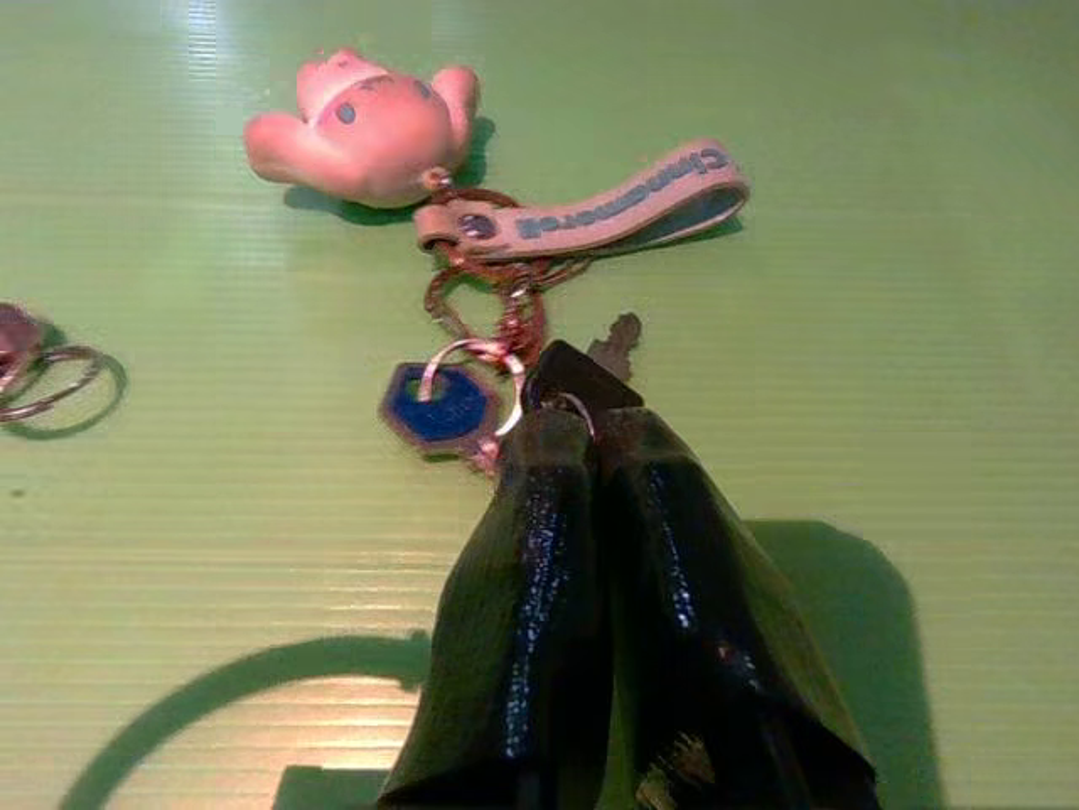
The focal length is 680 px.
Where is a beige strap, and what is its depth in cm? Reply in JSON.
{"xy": [607, 201], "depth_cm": 14.8}
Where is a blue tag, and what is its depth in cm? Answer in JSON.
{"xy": [435, 407], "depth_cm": 12.5}
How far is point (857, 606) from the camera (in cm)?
11.3
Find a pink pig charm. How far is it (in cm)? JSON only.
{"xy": [363, 134], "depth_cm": 13.9}
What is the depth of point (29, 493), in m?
0.12
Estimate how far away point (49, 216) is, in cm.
15.3
